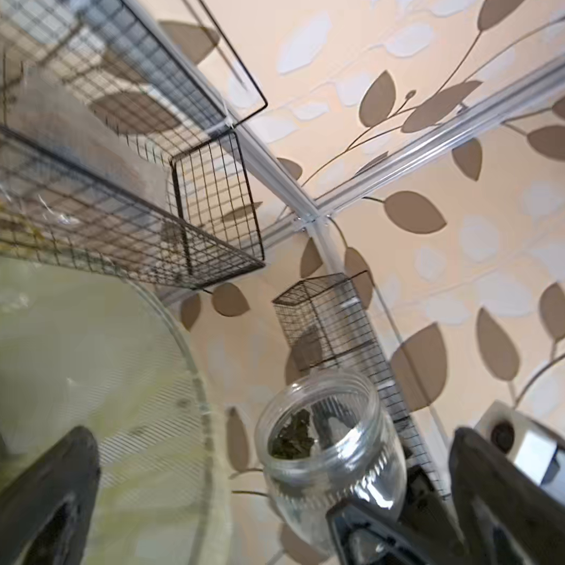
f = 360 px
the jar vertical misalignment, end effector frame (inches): 4 down
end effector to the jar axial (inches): 2
